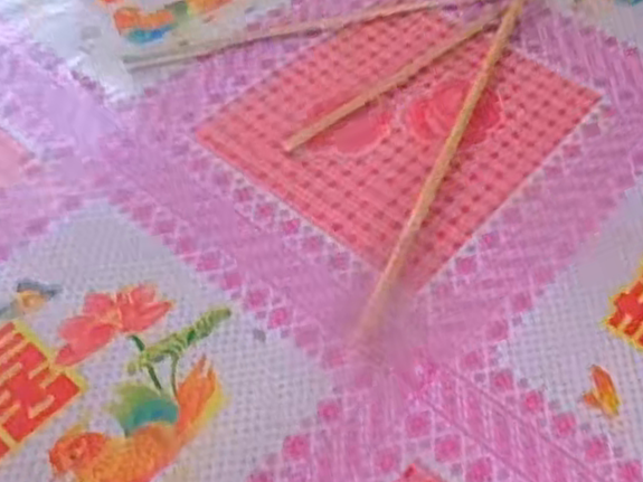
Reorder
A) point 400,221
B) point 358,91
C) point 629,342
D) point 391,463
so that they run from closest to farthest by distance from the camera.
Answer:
1. point 391,463
2. point 629,342
3. point 400,221
4. point 358,91

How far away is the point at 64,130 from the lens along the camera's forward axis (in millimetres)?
648

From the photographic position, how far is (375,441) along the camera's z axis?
49.1 cm

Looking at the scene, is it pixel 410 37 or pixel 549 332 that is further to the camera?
pixel 410 37

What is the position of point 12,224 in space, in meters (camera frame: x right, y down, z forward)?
(-0.229, -0.013, 0.589)

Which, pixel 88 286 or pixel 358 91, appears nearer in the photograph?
pixel 88 286

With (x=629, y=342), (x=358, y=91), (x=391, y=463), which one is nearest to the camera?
(x=391, y=463)

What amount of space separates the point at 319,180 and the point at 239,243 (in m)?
0.087

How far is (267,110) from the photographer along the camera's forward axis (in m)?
0.674

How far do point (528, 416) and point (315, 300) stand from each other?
16.2 cm

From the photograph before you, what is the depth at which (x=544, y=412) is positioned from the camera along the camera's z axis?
0.505 m

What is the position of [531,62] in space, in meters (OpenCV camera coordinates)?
(0.195, -0.166, 0.723)

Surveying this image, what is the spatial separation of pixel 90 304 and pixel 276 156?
189 mm

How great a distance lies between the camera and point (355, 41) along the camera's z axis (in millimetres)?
735

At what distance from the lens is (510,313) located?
1.803 feet

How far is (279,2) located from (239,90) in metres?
0.136

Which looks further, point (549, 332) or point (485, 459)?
point (549, 332)

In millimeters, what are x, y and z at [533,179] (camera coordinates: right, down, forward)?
(173, -50, 634)

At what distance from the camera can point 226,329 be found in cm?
53.9

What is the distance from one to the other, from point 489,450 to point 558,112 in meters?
0.328

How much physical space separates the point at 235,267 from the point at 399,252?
121mm

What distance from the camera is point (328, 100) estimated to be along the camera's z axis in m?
0.687

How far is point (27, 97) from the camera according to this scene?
673 mm
